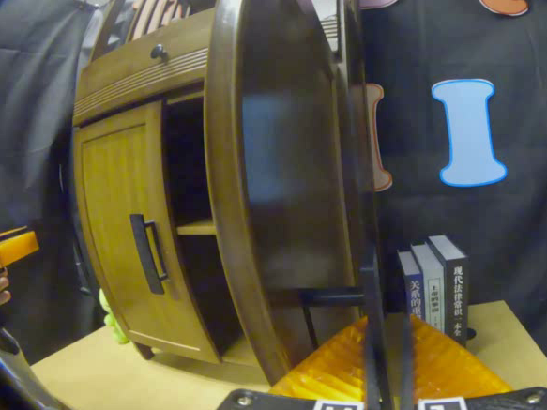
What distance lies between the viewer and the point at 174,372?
485 millimetres

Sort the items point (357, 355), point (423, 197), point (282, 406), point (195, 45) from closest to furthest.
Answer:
point (282, 406) → point (357, 355) → point (195, 45) → point (423, 197)

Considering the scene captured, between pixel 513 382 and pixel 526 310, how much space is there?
1.076 ft

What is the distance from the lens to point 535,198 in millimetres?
452

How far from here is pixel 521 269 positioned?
486 mm

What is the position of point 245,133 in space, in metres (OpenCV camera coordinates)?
(-0.012, -0.030, 0.113)

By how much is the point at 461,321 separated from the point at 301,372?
394mm

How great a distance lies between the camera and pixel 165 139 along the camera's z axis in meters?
0.439

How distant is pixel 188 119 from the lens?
0.496 meters

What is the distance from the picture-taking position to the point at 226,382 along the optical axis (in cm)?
45.4

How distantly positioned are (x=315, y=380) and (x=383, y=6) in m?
0.829

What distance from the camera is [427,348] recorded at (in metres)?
0.091

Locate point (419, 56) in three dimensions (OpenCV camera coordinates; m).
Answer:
(0.300, -0.387, 0.543)

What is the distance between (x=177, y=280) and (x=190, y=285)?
0.024m

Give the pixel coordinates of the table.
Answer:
(153, 402)

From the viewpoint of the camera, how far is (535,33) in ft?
1.279

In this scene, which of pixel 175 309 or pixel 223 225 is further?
pixel 175 309
